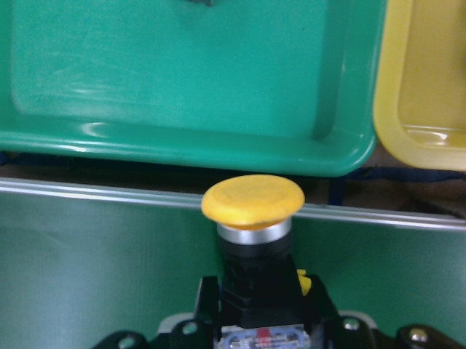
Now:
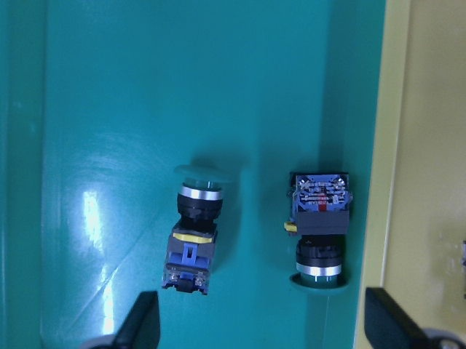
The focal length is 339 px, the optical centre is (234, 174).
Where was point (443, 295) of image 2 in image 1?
out of view
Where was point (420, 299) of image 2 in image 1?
[444, 47]
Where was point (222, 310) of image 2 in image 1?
[224, 56]
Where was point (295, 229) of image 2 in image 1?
out of view
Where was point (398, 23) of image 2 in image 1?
out of view
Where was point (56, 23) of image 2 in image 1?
out of view
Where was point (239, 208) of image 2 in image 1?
out of view
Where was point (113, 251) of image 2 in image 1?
out of view
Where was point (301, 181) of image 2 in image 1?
out of view
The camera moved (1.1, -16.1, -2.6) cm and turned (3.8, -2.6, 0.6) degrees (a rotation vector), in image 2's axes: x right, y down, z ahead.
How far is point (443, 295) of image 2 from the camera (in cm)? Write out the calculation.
Same point in image 1: out of view, so can't triangulate
Depth by eye ≈ 24.4 cm
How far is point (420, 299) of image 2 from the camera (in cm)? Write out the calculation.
Same point in image 1: (444, 47)
Lens distortion: small
Without the rotation = (444, 47) rotated by (-3.8, 2.6, -0.6) degrees = (460, 66)
Shift in y = 66 − 299 = -233 px
Pixels from centre = 66 − 174 = -108 px
Depth = (focal length × move down − pixels from centre × move ahead) ÷ shift = (339 × (-16.1) − (-108) × (-2.6)) ÷ (-233) = (-5457.9 − 280.8) ÷ (-233) = -5738.7 ÷ (-233) = 24.6 cm
